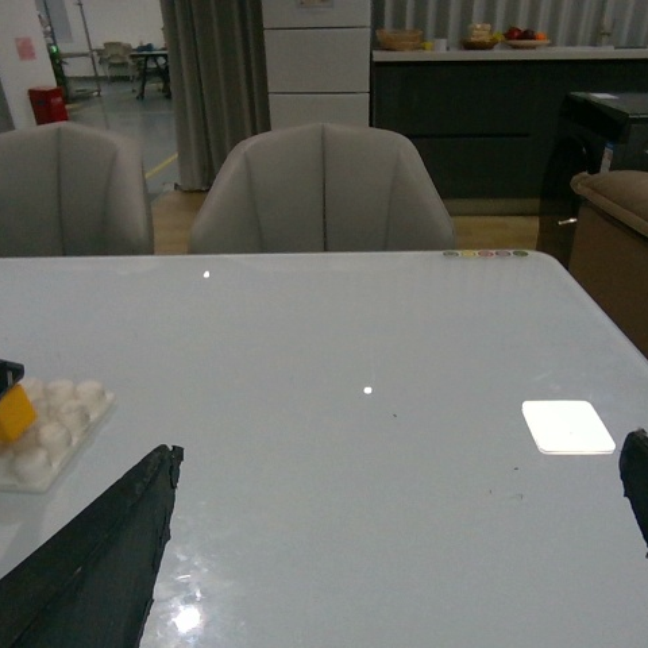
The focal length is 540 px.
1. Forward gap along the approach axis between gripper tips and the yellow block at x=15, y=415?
10.8 inches.
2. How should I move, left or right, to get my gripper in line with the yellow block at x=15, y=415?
Left.
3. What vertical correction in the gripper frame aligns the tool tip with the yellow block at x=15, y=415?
8.5 inches down.
